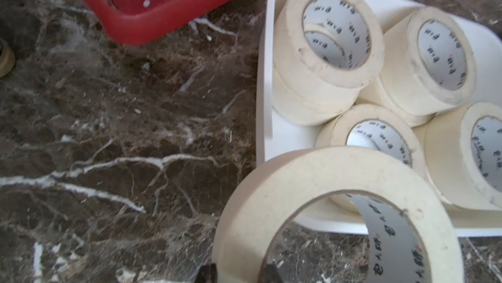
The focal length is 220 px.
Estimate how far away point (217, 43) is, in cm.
27.5
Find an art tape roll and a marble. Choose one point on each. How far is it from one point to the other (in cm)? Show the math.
Art tape roll: pixel (434, 32), depth ≈ 27.3 cm
Marble: pixel (89, 159), depth ≈ 21.6 cm
Difference in the image plane ≈ 41.4 cm
Depth difference = 27.3 − 21.6 = 5.7 cm
Distance = √(difference in the image plane² + depth difference²) = √(41.4² + 5.7²) = 41.8 cm
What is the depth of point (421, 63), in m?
0.239
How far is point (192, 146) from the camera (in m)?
0.242
